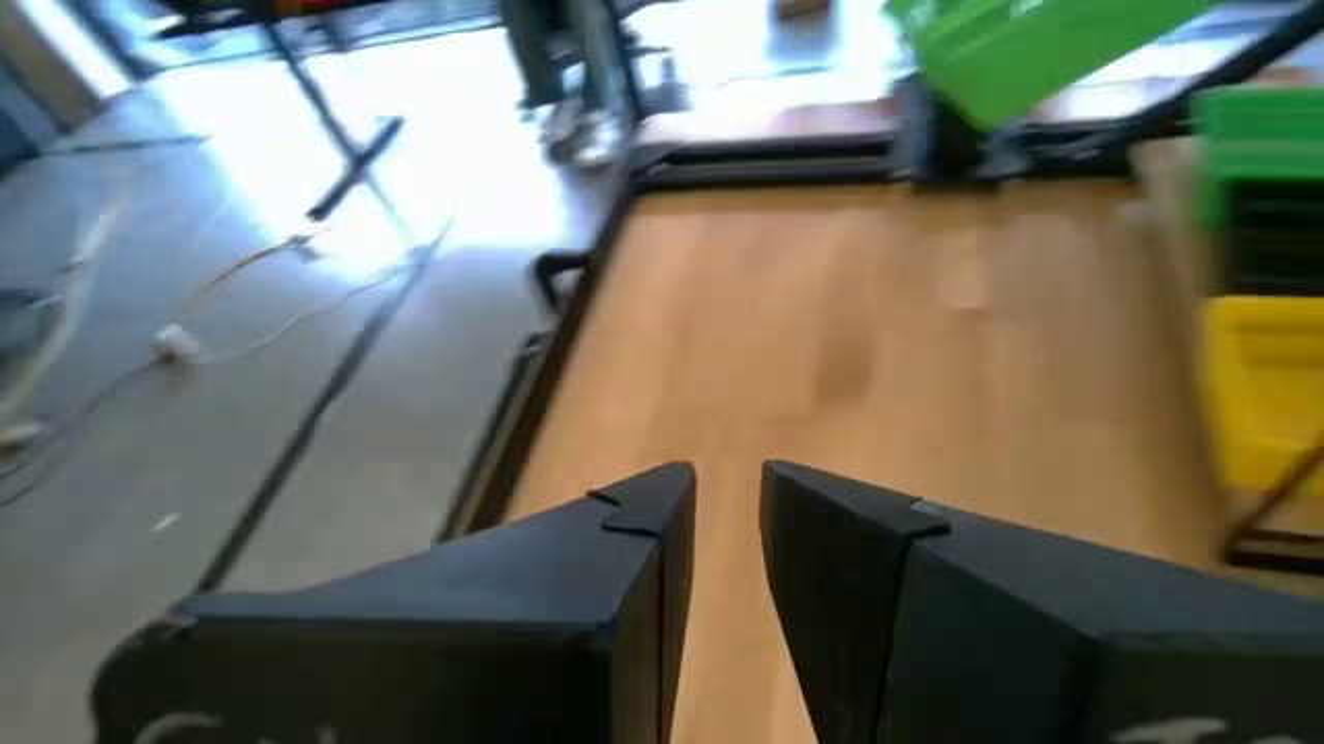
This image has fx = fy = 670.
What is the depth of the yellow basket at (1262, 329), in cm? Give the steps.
Physical size ≈ 12.0 cm
Edge pixels: (1264, 298), (1264, 490)
Apparent size = 490 - 298 = 192 px
Distance = focal length * physical size / apparent size = 670 * 12.0 / 192 = 41.9 cm
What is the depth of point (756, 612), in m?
0.479
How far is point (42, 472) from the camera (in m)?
2.295
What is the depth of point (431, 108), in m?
3.633
